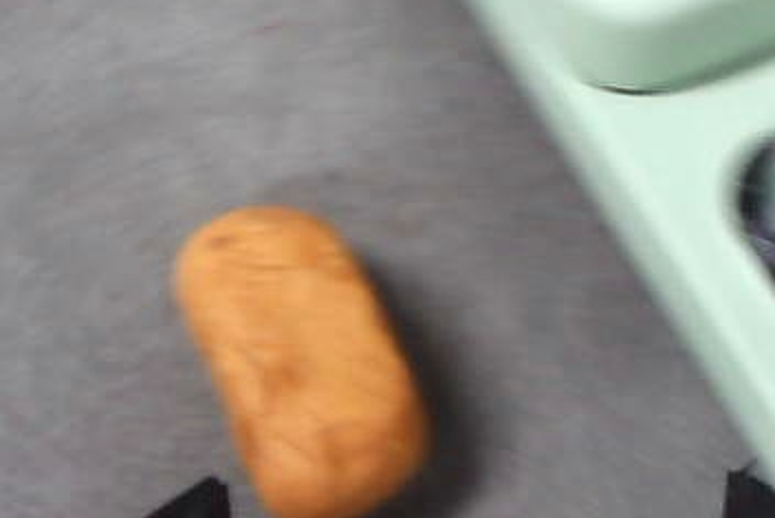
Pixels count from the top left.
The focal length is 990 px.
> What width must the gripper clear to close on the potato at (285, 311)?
Roughly 4.6 cm.
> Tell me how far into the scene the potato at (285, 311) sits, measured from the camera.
Roughly 25.3 cm.
